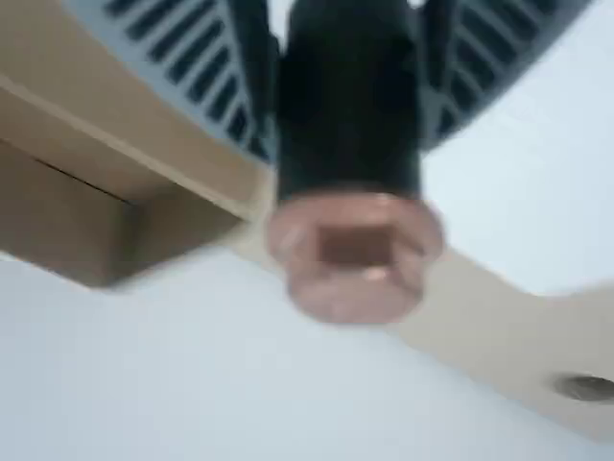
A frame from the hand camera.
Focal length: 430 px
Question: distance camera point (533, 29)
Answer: 10.2cm

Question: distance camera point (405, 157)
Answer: 12.6cm

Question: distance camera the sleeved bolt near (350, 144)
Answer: 12.3cm

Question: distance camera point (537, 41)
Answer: 10.4cm

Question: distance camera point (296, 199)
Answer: 11.8cm

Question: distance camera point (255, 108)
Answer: 14.0cm

